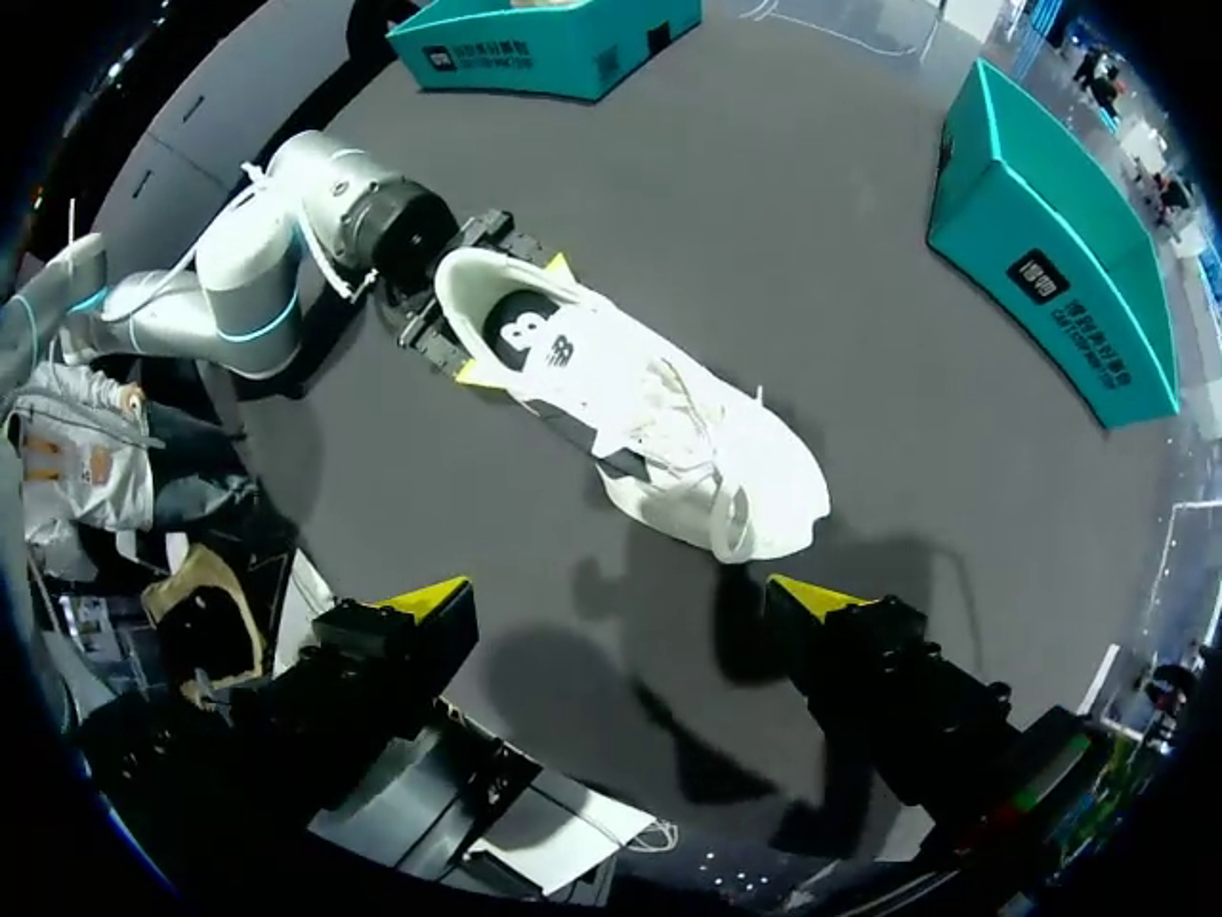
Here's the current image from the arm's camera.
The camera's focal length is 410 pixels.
> Determine whether the shoe seen at (694, 457) is narrower than 100 millimetres. (yes/no)
Yes.
> Give me the range from the camera to the black insole seen at (510, 325). [mm] Number only.
283
> How far away does the shoe seen at (694, 457) sit from the point where this was shot, in mm? Number only.
204
